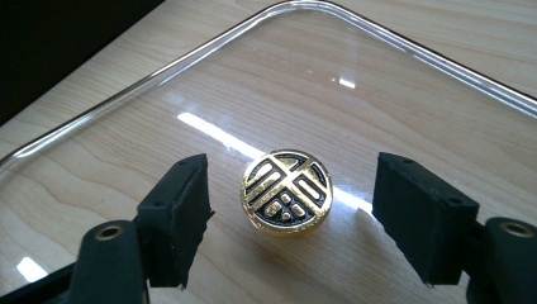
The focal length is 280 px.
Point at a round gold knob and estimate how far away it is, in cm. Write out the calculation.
Pixel: (285, 186)
Edges: (241, 193), (332, 193)
Size in pixels = 332 − 241 = 91 px
True size ≈ 3.3 cm
Distance = focal length × true size / size in pixels = 280 × 3.3 / 91 = 10.2 cm
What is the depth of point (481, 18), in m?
0.178
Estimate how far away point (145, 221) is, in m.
0.064
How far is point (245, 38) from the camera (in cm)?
19.5
